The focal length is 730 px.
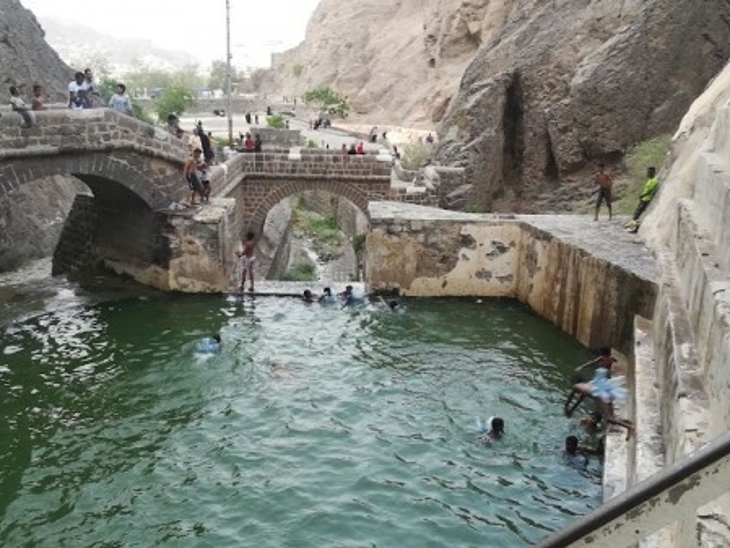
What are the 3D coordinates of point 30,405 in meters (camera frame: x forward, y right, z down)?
(12.74, -5.88, 2.31)

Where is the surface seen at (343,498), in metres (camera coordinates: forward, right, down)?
(10.10, -0.29, 3.11)

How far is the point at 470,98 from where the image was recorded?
28622 millimetres

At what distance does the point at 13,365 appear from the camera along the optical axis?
47.2 feet

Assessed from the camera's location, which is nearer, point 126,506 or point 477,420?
point 126,506

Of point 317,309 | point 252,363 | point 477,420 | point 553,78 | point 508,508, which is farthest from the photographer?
point 553,78

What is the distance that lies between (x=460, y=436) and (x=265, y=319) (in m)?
7.00

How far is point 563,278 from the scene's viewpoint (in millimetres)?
16390

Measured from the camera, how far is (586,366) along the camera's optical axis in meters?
13.7

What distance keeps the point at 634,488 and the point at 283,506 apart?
775 centimetres

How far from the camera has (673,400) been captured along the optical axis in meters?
7.32

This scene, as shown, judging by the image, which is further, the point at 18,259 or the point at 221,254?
the point at 18,259

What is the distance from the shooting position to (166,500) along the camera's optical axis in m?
10.0

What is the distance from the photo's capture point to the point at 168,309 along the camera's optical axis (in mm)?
17920

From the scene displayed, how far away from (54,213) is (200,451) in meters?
18.3

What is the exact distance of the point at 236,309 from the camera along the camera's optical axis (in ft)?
58.9

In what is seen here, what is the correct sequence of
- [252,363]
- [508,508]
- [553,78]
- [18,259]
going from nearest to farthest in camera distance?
[508,508], [252,363], [18,259], [553,78]

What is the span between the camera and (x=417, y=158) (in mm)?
35747

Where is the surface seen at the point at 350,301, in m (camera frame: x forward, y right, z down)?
(18.37, -0.37, 0.70)

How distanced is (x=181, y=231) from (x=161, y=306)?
6.37 ft

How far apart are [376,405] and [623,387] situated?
415 centimetres

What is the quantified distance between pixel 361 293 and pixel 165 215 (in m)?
5.40

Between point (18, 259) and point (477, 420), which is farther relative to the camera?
point (18, 259)
